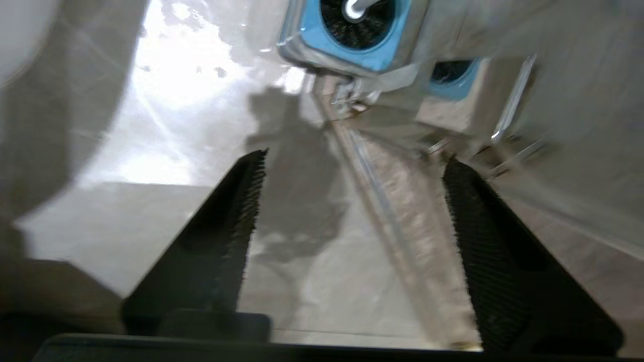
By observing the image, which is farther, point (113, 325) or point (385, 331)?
point (385, 331)

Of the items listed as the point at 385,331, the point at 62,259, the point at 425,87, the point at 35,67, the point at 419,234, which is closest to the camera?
the point at 425,87

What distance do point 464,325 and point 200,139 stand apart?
0.633 meters

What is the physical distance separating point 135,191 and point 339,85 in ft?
1.072

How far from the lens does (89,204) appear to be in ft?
1.463

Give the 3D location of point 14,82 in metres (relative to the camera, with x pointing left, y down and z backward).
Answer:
(0.369, -0.119, -0.384)

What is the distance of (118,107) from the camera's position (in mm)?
423

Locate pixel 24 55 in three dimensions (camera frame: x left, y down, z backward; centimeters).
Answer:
(35.0, -14.8, -37.6)

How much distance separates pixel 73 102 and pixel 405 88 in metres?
0.409

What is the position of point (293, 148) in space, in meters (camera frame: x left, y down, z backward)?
(0.046, -0.053, -0.508)

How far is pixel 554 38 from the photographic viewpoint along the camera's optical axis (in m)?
0.564

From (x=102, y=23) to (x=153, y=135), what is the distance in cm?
14.5

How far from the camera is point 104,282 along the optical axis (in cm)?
48.0

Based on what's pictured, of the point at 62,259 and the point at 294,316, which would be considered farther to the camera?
the point at 294,316

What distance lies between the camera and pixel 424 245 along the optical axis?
579 millimetres

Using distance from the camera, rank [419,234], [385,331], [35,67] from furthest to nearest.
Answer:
1. [385,331]
2. [419,234]
3. [35,67]

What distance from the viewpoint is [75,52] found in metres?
0.392

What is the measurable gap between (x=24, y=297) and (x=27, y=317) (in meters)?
0.029

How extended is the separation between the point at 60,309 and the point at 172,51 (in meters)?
0.411

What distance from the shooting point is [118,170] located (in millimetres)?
444

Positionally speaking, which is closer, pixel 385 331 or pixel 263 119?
pixel 263 119

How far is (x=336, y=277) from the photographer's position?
0.595 metres

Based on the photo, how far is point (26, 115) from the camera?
39.7 cm
